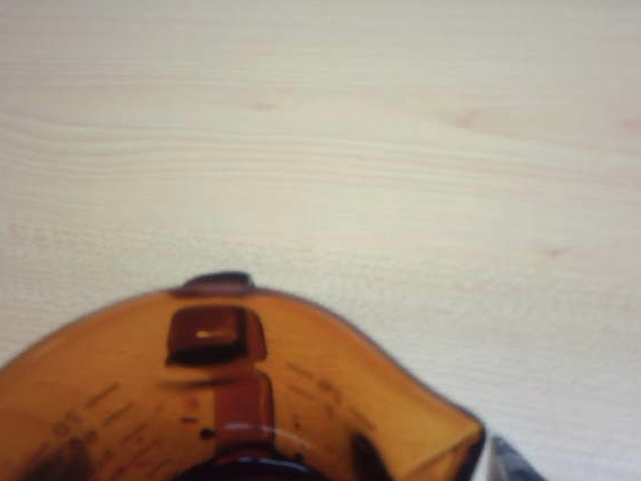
How far back from point x=327, y=303 is point x=275, y=46 along the optical axis (cm)?
=> 14.1 cm
Could you figure out which of point x=12, y=323 and point x=15, y=250 is farther away?
=> point x=15, y=250
Assess if point x=639, y=114 is at a larger distance from the camera than point x=264, y=84. Return a boolean.
=> false
